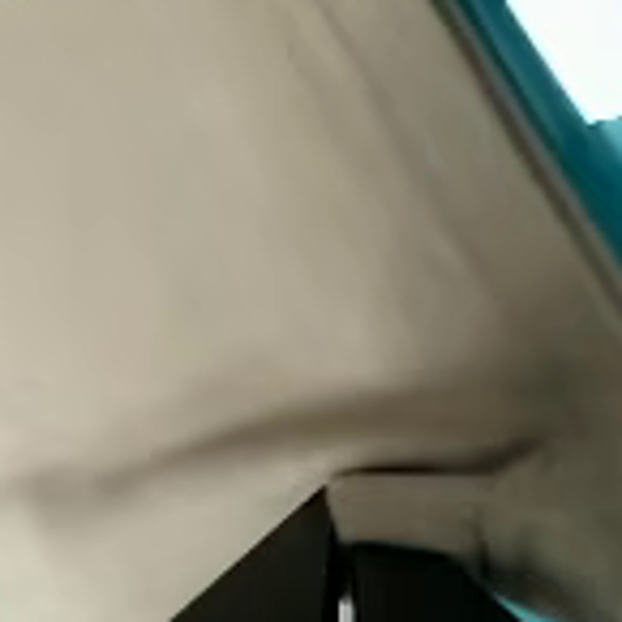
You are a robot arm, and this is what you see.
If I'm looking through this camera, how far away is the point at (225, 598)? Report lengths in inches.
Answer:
5.6 in
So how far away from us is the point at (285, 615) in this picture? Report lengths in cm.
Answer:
13.7 cm
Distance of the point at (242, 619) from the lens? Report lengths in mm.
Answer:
135 mm
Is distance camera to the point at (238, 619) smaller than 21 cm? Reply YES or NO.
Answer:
YES
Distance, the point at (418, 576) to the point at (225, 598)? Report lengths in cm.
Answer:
3.0 cm
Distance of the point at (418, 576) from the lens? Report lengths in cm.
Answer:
14.9 cm
